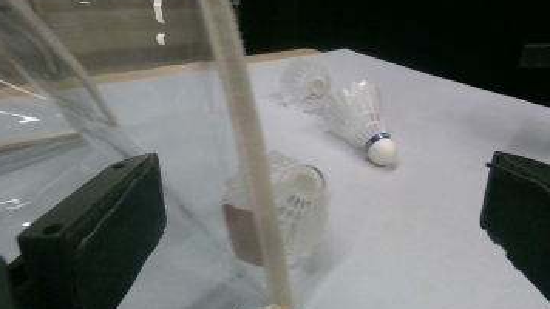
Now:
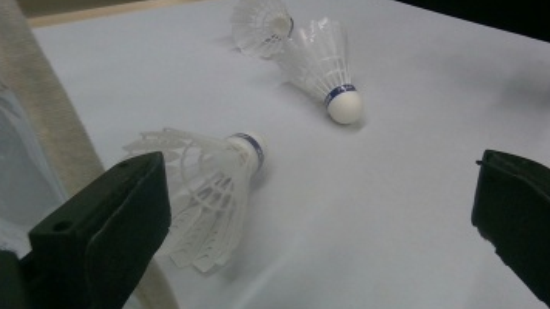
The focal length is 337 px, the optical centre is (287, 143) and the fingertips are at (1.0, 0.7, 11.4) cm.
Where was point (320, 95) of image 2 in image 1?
[360, 141]
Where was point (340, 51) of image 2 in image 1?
[377, 107]
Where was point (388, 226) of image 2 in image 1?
[427, 242]
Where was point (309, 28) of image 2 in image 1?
[351, 88]
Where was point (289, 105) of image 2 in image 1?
[333, 150]
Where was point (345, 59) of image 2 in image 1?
[380, 113]
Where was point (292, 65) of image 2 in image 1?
[337, 117]
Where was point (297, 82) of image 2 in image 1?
[339, 131]
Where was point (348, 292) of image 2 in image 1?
[402, 287]
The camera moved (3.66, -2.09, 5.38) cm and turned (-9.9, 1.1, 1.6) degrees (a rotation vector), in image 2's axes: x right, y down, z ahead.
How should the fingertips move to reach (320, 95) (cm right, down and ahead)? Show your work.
Match in image 1: (360, 141)
Lens distortion: small
Corrected for the turn = (360, 141) rotated by (9.9, -1.1, -1.6) degrees = (353, 80)
Disparity in x = 353 - 320 = 33 px
Pixels from centre = 353 - 287 = 66 px
Depth = (focal length · move right - pixels from centre · move ahead) / disparity = (337 · 3.66 - 66 · 5.38) / 33 = (1233.42 - 355.08) / 33 = 878.34 / 33 = 26.6 cm
Right of the camera = (x - centre x) · depth / focal length = (320 - 287) · 26.6 / 337 = 2.6 cm
Down from the camera = (y - centre y) · depth / focal length = (95 - 143) · 26.6 / 337 = -3.8 cm
Offset = (right, down, depth) - fingertips = (2.6, -3.8, 26.6) - (1.0, 0.7, 11.4) = (1.6, -4.5, 15.2) cm
Between the fingers? no
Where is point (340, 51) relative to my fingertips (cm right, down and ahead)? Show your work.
Match in image 1: (377, 107)
Lens distortion: small
Corrected for the turn = (377, 107) rotated by (9.9, -1.1, -1.6) degrees = (371, 44)
Disparity in x = 371 - 340 = 31 px
Pixels from centre = 371 - 287 = 84 px
Depth = (focal length · move right - pixels from centre · move ahead) / disparity = (337 · 3.66 - 84 · 5.38) / 31 = (1233.42 - 451.92) / 31 = 781.5 / 31 = 25.2 cm
Right of the camera = (x - centre x) · depth / focal length = (340 - 287) · 25.2 / 337 = 4.0 cm
Down from the camera = (y - centre y) · depth / focal length = (51 - 143) · 25.2 / 337 = -6.9 cm
Offset = (right, down, depth) - fingertips = (4.0, -6.9, 25.2) - (1.0, 0.7, 11.4) = (3.0, -7.6, 13.8) cm
Between the fingers? no
